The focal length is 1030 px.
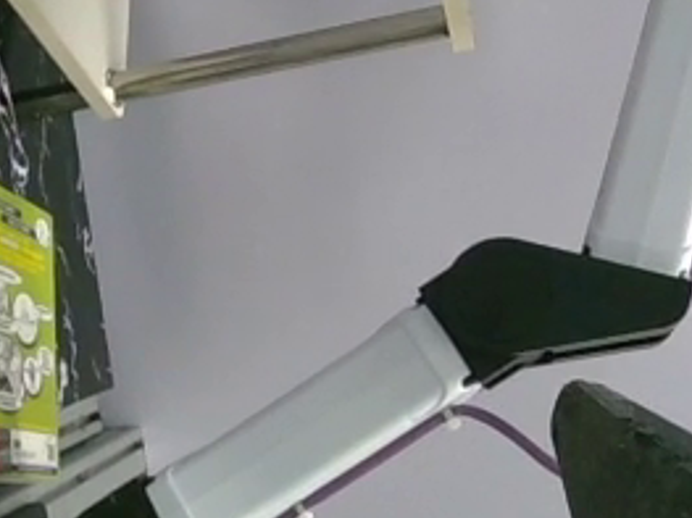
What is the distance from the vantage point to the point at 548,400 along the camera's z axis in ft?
2.82

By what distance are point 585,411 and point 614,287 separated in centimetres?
41.8

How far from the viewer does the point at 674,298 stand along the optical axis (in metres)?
0.54

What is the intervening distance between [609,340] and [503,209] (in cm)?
32.8

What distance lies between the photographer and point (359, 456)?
570 mm

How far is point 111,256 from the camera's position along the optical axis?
92.0 centimetres

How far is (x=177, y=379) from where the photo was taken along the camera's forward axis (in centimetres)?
91.8

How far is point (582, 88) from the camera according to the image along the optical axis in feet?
2.78

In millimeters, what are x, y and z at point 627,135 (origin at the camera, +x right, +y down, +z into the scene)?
(152, -67, 571)

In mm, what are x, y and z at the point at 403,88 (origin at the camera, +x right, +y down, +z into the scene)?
(47, -143, 869)

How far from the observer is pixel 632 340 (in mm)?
550

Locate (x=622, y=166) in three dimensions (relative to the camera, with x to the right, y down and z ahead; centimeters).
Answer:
(14.9, -5.0, 56.7)

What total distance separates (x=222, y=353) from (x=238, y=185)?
5.91 inches

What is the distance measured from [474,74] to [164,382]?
38.3 centimetres

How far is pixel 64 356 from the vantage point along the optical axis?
2.648 ft

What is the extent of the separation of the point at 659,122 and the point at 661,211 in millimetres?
49

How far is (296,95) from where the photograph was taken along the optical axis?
885mm

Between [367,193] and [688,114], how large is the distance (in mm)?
357
